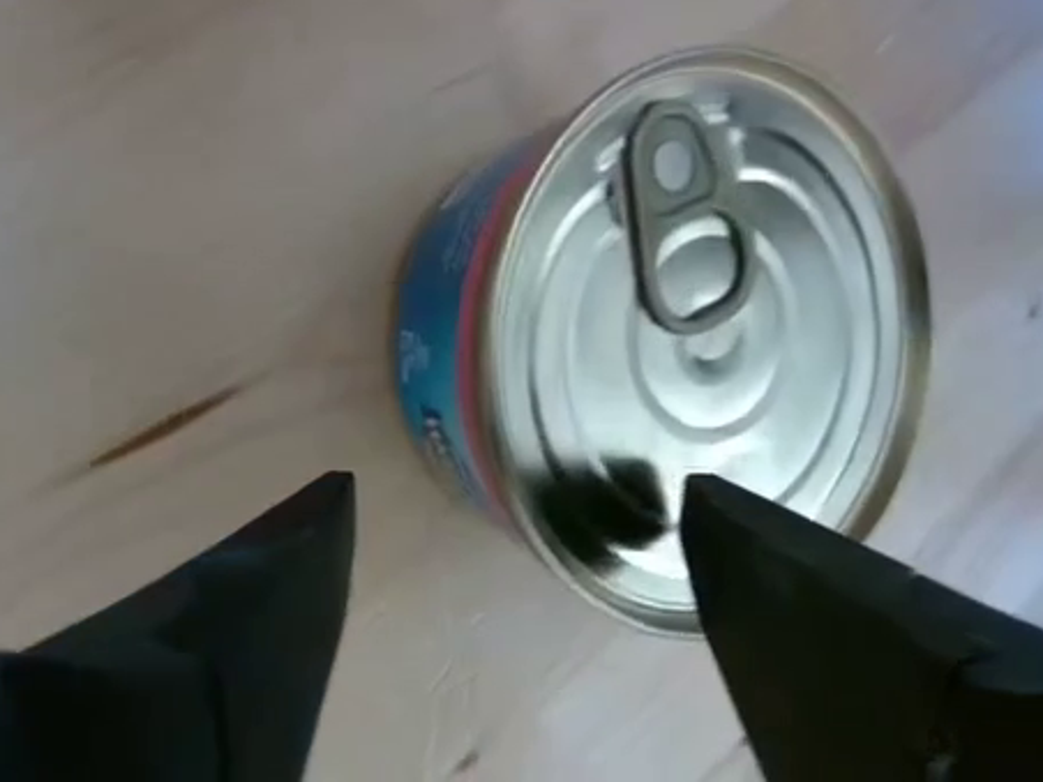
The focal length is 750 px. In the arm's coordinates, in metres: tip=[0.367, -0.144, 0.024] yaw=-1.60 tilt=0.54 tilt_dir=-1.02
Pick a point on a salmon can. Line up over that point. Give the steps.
Salmon can: at (665, 296)
Where the gripper would land: (414, 471)
Offset right in the picture ≈ 0.039 m
Offset up in the picture ≈ 0.031 m
Picture right, in the arm's axes = (cos(yaw), sin(yaw)) = (cos(-1.60), sin(-1.60)) = (-0.029, -1.000)
Picture up, in the arm's axes = (-sin(yaw), cos(yaw)) = (1.000, -0.029)
Move = offset right × picture right + offset up × picture up = 0.039 × (-0.029, -1.000) + 0.031 × (1.000, -0.029) = (0.030, -0.040) m
Goal = tip + move = (0.367, -0.144) + (0.030, -0.040) = (0.397, -0.184) m
Length of the move = √(0.030² + (-0.040)²) = 0.050 m
Lined up to begin with (within 0.02 m)? 0.050 ≥ 0.02, so no
